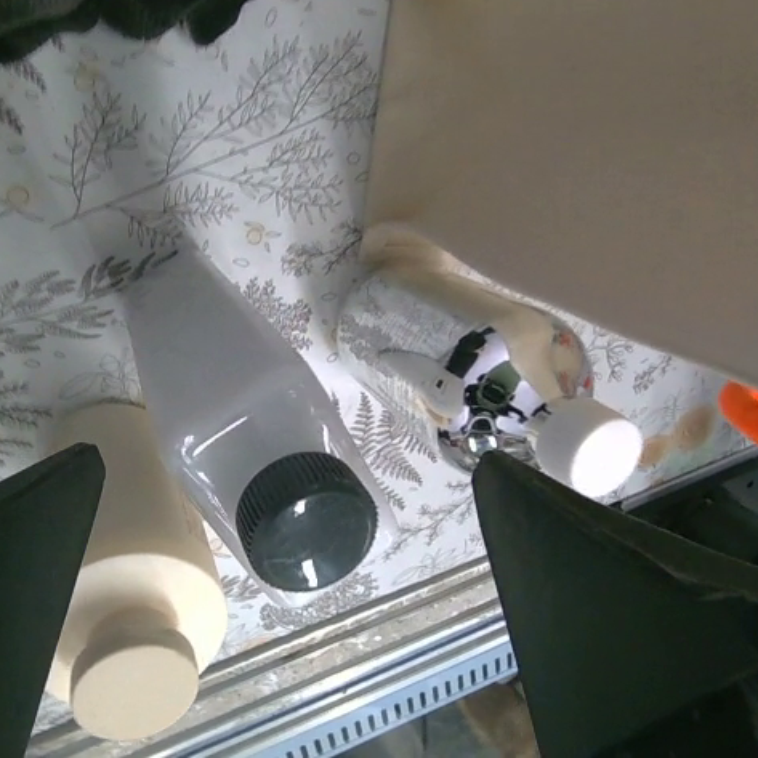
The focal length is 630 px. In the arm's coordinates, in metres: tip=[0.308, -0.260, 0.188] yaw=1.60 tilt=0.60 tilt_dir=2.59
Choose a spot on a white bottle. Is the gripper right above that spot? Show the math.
White bottle: at (260, 454)
Going straight down, the gripper lands at: (266, 440)
Offset right in the picture ≈ -0.001 m
Offset up in the picture ≈ -0.003 m
Picture right, in the arm's axes = (cos(yaw), sin(yaw)) = (cos(1.60), sin(1.60)) = (-0.029, 1.000)
Picture up, in the arm's axes = (-sin(yaw), cos(yaw)) = (-1.000, -0.029)
Move = offset right × picture right + offset up × picture up = -0.001 × (-0.029, 1.000) + (-0.003) × (-1.000, -0.029) = (0.003, -0.001) m
Goal = tip + move = (0.308, -0.260) + (0.003, -0.001) = (0.311, -0.261) m
Length of the move = √(0.003² + (-0.001)²) = 0.003 m
Lined up (within 0.02 m)? 0.003 < 0.02, so yes
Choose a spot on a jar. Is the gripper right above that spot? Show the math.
Jar: at (140, 614)
Going straight down, the gripper lands at: (266, 440)
Offset right in the picture ≈ -0.033 m
Offset up in the picture ≈ -0.070 m
Picture right, in the arm's axes = (cos(yaw), sin(yaw)) = (cos(1.60), sin(1.60)) = (-0.029, 1.000)
Picture up, in the arm's axes = (-sin(yaw), cos(yaw)) = (-1.000, -0.029)
Move = offset right × picture right + offset up × picture up = -0.033 × (-0.029, 1.000) + (-0.070) × (-1.000, -0.029) = (0.071, -0.031) m
Goal = tip + move = (0.308, -0.260) + (0.071, -0.031) = (0.379, -0.291) m
Length of the move = √(0.071² + (-0.031)²) = 0.077 m
Lined up (within 0.02 m)? 0.077 ≥ 0.02, so no
